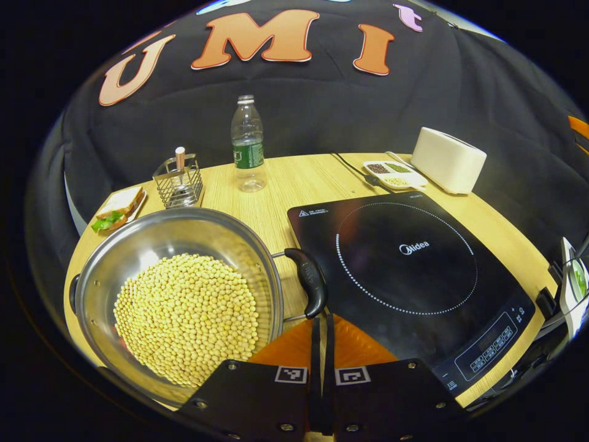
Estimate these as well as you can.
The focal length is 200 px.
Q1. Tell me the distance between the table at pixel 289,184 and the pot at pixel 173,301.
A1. About 35.1 cm.

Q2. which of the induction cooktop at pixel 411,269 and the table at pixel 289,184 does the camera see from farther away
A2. The table.

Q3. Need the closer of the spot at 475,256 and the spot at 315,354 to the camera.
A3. The spot at 315,354.

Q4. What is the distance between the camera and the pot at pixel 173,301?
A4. About 18.4 cm.

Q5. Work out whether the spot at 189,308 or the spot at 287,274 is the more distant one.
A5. The spot at 287,274.

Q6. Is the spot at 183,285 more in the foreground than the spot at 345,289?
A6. Nope.

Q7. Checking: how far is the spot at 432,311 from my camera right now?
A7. About 13.7 cm.

